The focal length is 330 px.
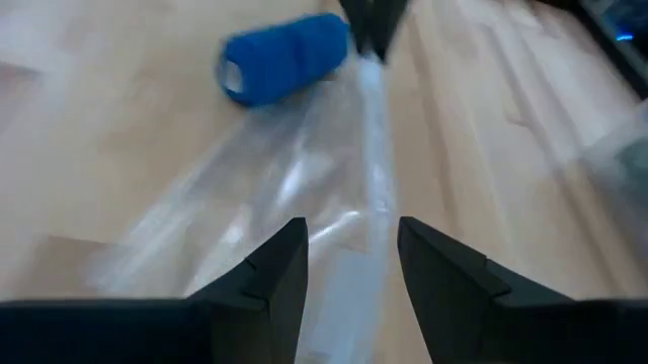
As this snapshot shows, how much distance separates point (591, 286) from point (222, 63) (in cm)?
29.1

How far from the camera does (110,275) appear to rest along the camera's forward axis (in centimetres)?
15.0

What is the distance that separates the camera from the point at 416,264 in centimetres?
8.9

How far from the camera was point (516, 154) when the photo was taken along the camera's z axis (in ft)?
0.928

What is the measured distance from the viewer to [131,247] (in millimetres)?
159

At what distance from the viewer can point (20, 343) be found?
1.33 inches

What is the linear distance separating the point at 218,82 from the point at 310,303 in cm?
16.7

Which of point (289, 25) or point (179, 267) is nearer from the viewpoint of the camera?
point (179, 267)

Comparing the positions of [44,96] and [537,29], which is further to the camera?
[537,29]

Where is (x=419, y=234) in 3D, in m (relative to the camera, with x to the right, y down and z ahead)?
(0.026, 0.015, 0.089)

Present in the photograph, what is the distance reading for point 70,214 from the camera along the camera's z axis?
6.28 inches

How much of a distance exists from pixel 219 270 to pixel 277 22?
23.3 centimetres

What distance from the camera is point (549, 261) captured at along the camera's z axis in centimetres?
22.5

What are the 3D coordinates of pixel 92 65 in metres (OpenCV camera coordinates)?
(-0.154, -0.076, 0.215)

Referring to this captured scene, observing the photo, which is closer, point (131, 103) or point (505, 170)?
point (131, 103)

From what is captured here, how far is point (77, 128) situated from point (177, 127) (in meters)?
0.054

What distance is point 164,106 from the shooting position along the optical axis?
21.2cm

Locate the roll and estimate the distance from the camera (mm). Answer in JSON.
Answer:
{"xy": [285, 58], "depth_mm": 210}
